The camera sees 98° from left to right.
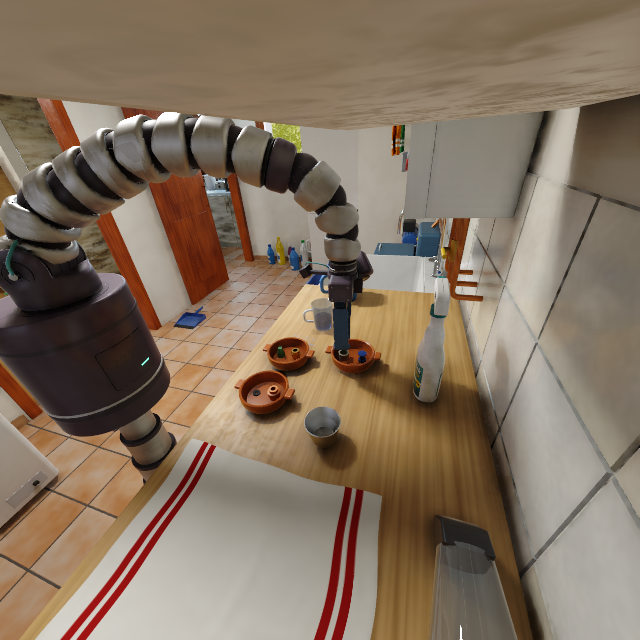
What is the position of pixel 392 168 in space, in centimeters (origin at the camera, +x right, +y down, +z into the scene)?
(64.3, -134.4, 245.1)

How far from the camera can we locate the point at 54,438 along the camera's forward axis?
68.13 inches

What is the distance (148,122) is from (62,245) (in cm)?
33.1

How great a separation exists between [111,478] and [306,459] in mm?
1560

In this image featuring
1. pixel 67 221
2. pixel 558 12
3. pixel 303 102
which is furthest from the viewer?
pixel 67 221

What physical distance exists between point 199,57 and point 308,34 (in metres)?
0.029

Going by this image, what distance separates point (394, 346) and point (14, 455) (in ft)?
5.946

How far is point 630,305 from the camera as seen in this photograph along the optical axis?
0.249 meters

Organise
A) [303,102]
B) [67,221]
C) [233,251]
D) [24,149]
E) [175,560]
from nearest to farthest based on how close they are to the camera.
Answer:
[303,102]
[175,560]
[67,221]
[24,149]
[233,251]

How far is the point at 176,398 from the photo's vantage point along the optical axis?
194.8cm

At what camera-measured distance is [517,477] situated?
42.9 centimetres

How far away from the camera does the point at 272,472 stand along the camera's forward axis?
0.520 m

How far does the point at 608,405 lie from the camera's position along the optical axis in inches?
10.33

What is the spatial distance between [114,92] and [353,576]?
539 mm

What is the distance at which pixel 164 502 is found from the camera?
1.601 feet

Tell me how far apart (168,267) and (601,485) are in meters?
3.206

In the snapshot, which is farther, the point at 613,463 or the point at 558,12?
the point at 613,463

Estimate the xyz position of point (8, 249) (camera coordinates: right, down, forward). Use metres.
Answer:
(-0.597, -0.135, 0.530)

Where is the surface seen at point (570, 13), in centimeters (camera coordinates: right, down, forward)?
(5.6, -6.8, 6.1)

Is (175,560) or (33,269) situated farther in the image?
(33,269)

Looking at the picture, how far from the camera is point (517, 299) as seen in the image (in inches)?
19.78

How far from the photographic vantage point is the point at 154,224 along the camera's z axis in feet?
8.574

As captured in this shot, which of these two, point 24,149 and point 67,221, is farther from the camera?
point 24,149
